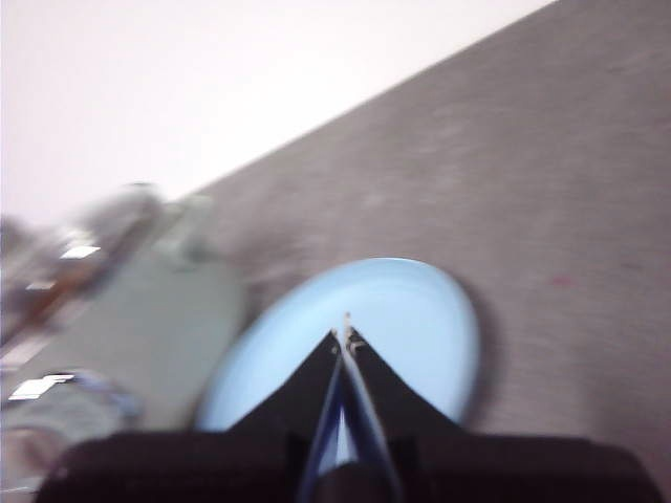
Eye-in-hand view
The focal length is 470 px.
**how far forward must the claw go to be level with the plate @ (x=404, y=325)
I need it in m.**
The plate @ (x=404, y=325) is 0.165 meters ahead.

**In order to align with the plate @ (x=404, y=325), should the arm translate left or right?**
I'm going with right.

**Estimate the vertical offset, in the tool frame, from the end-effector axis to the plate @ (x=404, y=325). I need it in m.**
It's 0.091 meters down.

